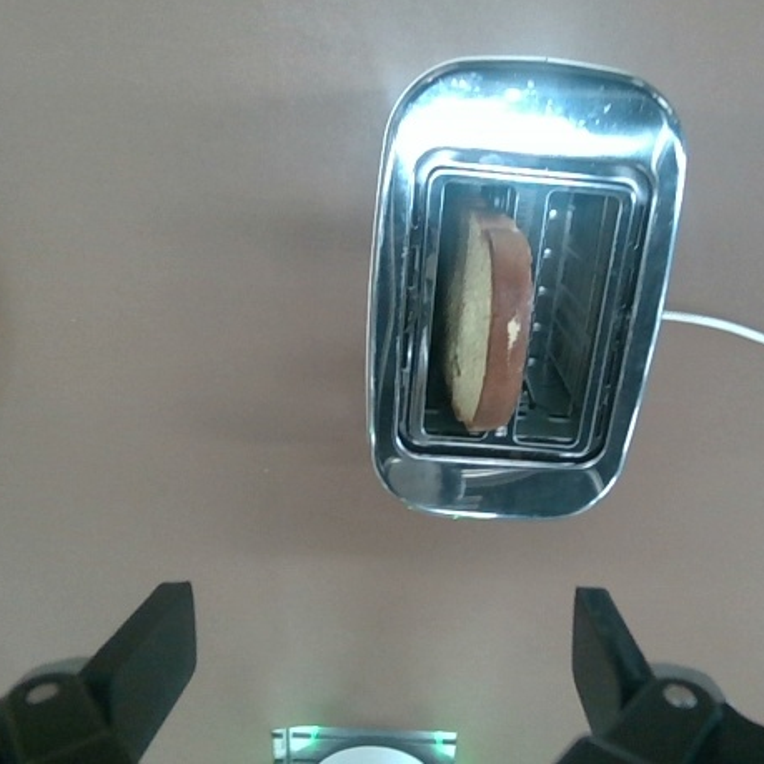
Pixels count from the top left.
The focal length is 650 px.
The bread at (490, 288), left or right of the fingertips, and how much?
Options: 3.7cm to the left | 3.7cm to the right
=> 3.7cm to the right
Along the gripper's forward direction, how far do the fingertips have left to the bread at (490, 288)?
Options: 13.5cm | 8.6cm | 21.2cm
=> 13.5cm
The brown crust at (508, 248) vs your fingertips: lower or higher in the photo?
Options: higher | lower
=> higher
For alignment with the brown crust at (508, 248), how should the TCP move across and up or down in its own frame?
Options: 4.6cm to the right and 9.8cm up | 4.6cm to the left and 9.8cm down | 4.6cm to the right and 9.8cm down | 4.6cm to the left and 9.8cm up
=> 4.6cm to the right and 9.8cm up
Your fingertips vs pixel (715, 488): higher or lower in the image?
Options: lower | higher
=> lower
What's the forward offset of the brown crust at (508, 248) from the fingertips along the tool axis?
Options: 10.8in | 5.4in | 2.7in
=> 5.4in
